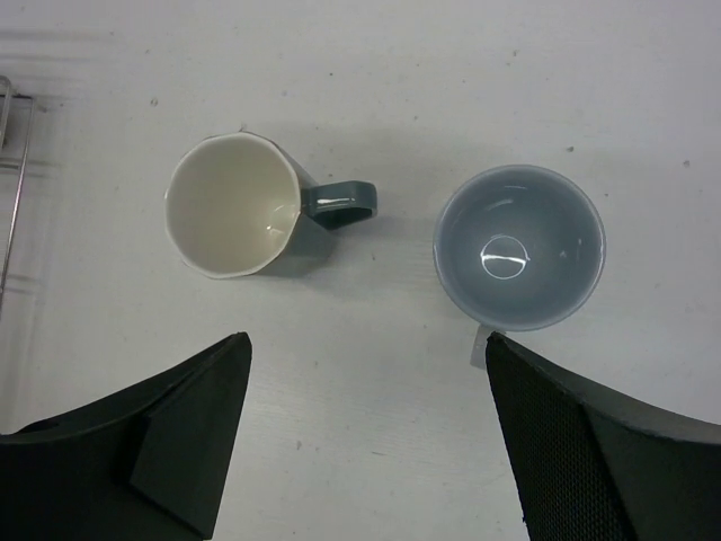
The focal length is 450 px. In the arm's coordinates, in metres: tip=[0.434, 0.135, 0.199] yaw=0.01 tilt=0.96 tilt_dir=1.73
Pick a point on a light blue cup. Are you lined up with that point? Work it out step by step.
Light blue cup: pixel (519, 242)
Where the gripper would land if lowered straight down: (421, 318)
Gap right in the image ~ 0.068 m
Gap up in the image ~ 0.050 m
Image right, in the arm's axes = (cos(yaw), sin(yaw)) = (cos(0.01), sin(0.01)) = (1.000, 0.010)
Image up, in the arm's axes = (-sin(yaw), cos(yaw)) = (-0.010, 1.000)
Move = gap right * image right + gap up * image up = 0.068 * (1.000, 0.010) + 0.050 * (-0.010, 1.000) = (0.068, 0.051) m
New position = tip + move = (0.434, 0.135) + (0.068, 0.051) = (0.502, 0.186) m
Distance to move = sqrt(0.068**2 + 0.051**2) = 0.085 m
Lined up (within 0.02 m)? 0.085 >= 0.02, so no
